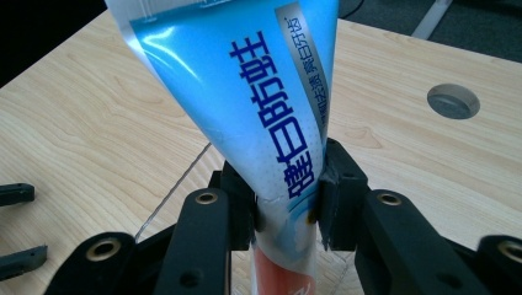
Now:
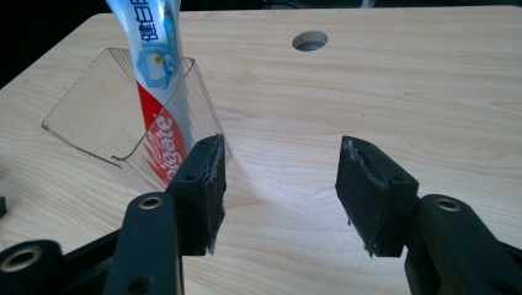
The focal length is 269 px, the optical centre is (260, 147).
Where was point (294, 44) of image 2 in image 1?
[428, 99]
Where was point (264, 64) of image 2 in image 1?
[388, 122]
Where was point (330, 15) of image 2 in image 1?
[481, 65]
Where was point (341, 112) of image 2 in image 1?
hidden
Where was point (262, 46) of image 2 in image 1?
[384, 90]
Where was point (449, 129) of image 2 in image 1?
out of view
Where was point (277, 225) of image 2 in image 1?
out of view
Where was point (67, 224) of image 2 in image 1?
out of view
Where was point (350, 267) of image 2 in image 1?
out of view
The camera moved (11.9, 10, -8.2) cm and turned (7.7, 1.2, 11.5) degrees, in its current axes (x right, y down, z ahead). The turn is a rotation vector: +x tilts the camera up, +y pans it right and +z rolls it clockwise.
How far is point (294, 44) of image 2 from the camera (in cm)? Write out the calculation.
Same point in image 1: (428, 99)
Lens distortion: small
Corrected for the turn = (428, 99) rotated by (-7.7, -1.2, -11.5) degrees = (408, 105)
Parallax in x = 408 − 294 = 114 px
Pixels from centre = 408 − 260 = 148 px
Depth = (focal length × move right − pixels from centre × move ahead) / parallax = (269 × 11.9 − 148 × (-8.2)) / 114 = (3201.1 − (-1213.6)) / 114 = 4414.7 / 114 = 38.7 cm
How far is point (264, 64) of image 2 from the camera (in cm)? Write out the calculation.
Same point in image 1: (388, 122)
Lens distortion: small
Corrected for the turn = (388, 122) rotated by (-7.7, -1.2, -11.5) degrees = (376, 134)
Parallax in x = 376 − 264 = 112 px
Pixels from centre = 376 − 260 = 116 px
Depth = (focal length × move right − pixels from centre × move ahead) / parallax = (269 × 11.9 − 116 × (-8.2)) / 112 = (3201.1 − (-951.2)) / 112 = 4152.3 / 112 = 37.1 cm
